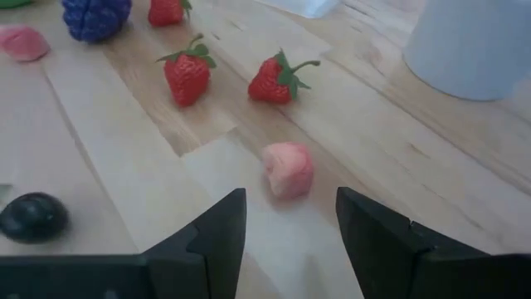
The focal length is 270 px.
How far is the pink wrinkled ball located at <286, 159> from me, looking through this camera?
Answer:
I'd say 14.6cm.
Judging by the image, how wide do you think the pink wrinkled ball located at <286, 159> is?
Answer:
Looks like 2.6cm.
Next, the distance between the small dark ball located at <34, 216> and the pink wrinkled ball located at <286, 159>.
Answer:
12.3cm or so.
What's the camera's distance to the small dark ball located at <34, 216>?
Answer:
It's about 12.3cm away.
